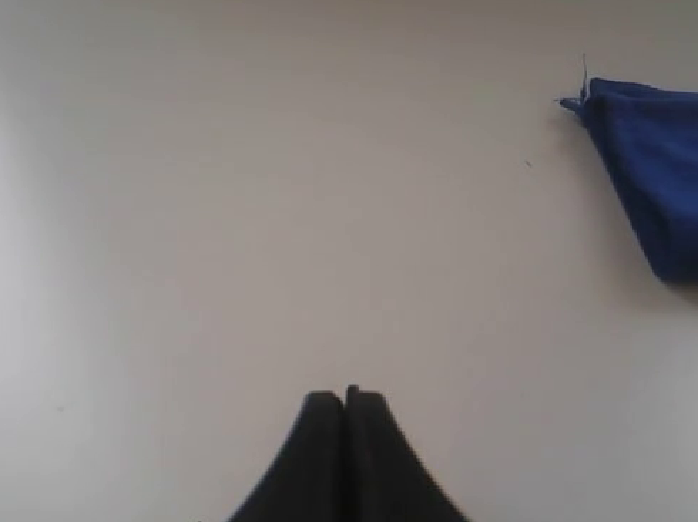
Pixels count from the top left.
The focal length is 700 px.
Query: Give me the depth of the spot at pixel (x=453, y=303). Measure in cm.
Result: About 32.8 cm from the camera.
Query: Camera distance of the spot at pixel (x=630, y=74)? Measure in cm.
Result: Looks like 49.3 cm.
Query: How far does the spot at pixel (x=17, y=397) lie from the point of view of this shot? Measure in cm.
Result: I'd say 28.2 cm.
Query: Estimate how far from the lens the spot at pixel (x=408, y=51) is. Measure in cm.
Result: It's roughly 52.2 cm from the lens.
Query: How far does the spot at pixel (x=73, y=258) lie from the point of view of this shot? Measure in cm.
Result: It's roughly 34.8 cm from the lens.
Query: Please compare the spot at pixel (x=393, y=266) and the spot at pixel (x=269, y=115) and say which is nearer to the camera.
Result: The nearer one is the spot at pixel (x=393, y=266).
Query: Based on this photo, what's the distance between the spot at pixel (x=408, y=51) and the spot at pixel (x=453, y=303)? Measure in cm.
Result: The distance is about 26.2 cm.
